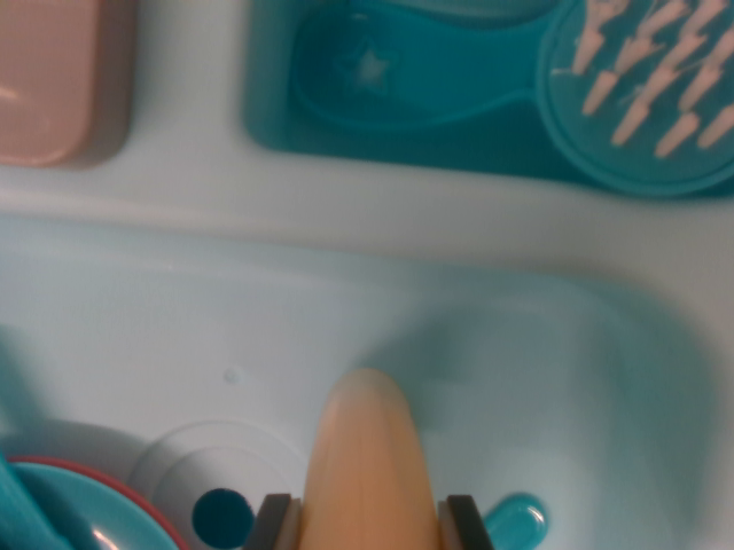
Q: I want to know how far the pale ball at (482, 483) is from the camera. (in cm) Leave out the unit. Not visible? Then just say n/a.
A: n/a
Q: At which pixel can you see a pale blue sink, and how far away, in cm? Not visible? Then just say n/a.
A: (516, 344), 19.0cm
Q: Given 6.8cm, is the point at (617, 242) nearer the camera than that?
A: no
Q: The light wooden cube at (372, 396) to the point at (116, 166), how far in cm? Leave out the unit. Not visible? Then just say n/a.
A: n/a
